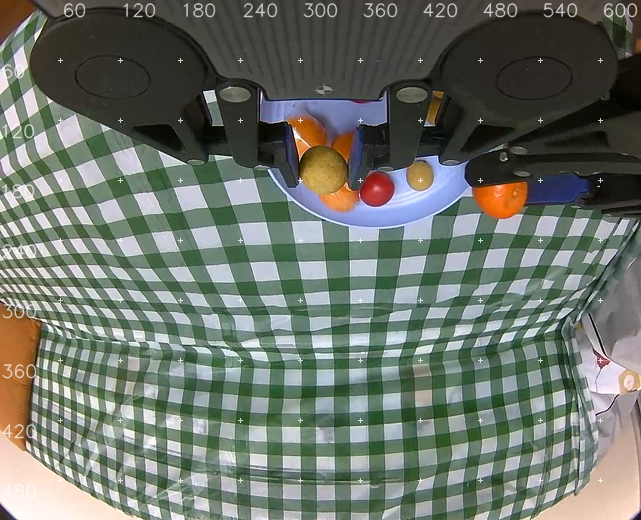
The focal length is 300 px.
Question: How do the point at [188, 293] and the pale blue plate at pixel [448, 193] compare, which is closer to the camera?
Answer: the pale blue plate at pixel [448, 193]

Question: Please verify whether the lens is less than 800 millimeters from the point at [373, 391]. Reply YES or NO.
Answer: YES

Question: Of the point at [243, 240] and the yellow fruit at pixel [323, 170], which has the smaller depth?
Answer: the yellow fruit at pixel [323, 170]

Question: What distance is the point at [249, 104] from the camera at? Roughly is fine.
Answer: roughly 62 millimeters

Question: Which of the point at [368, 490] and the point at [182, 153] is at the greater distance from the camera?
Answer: the point at [368, 490]

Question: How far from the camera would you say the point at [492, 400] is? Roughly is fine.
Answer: roughly 460 millimeters

